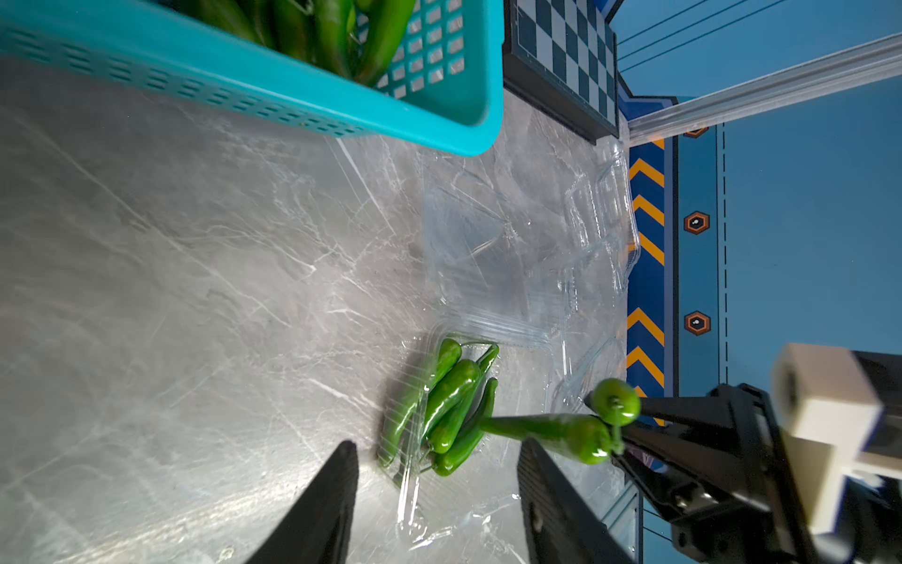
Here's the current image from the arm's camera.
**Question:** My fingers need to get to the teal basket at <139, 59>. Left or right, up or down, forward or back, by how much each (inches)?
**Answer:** The fingertips need to go 3 in left, 4 in up and 1 in forward.

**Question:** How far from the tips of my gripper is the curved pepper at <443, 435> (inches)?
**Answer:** 7 in from the fingertips.

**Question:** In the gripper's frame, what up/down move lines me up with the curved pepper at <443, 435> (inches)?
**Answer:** The up/down move of the end effector in its own frame that lines it up with the curved pepper at <443, 435> is 5 in down.

